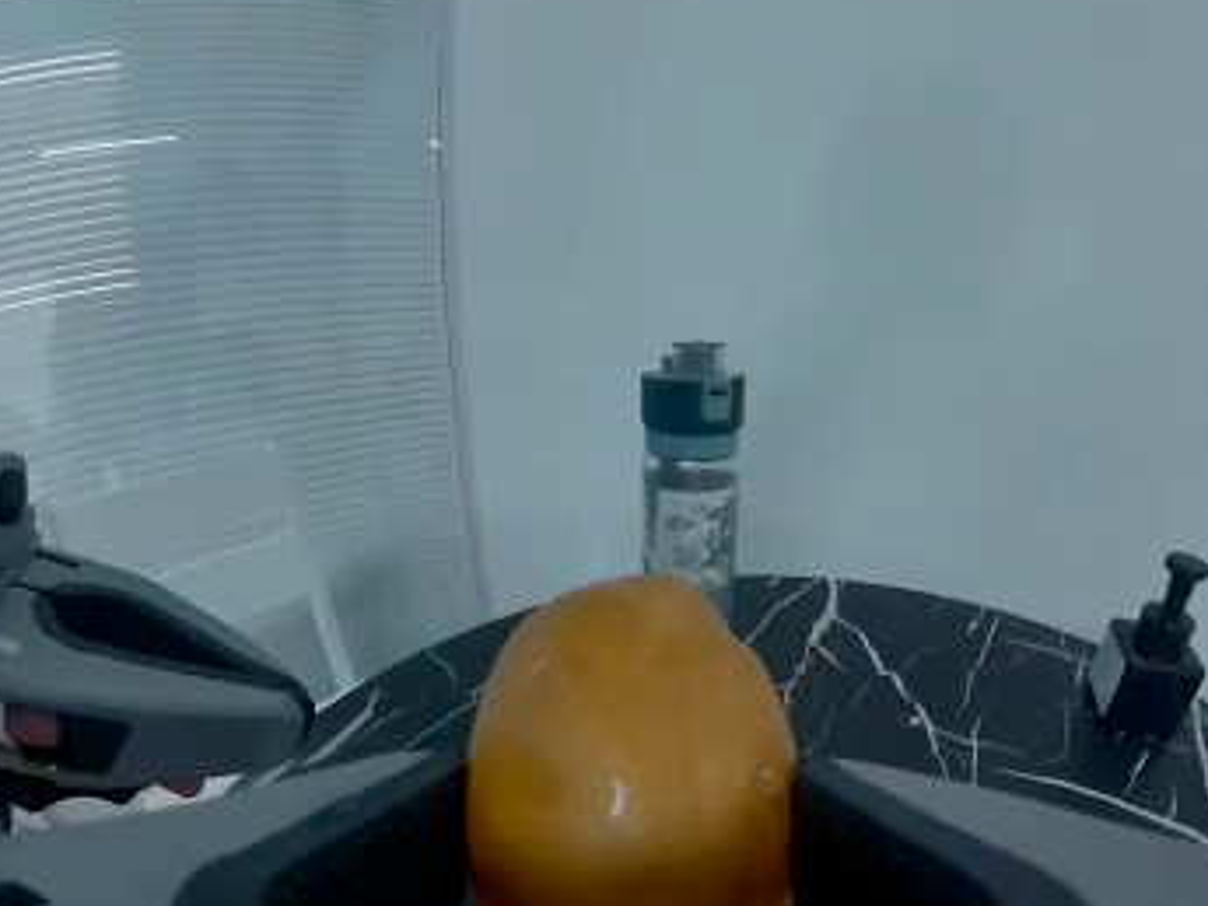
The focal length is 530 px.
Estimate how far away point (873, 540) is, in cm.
63.5
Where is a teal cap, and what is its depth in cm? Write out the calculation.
Pixel: (695, 407)
Endpoints: (693, 341), (693, 456)
Size in pixels = 456 - 341 = 115 px
True size ≈ 7.3 cm
Distance from the camera = focal length * true size / size in pixels = 530 * 7.3 / 115 = 33.6 cm
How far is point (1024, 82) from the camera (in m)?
0.39
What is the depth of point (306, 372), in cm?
83.8
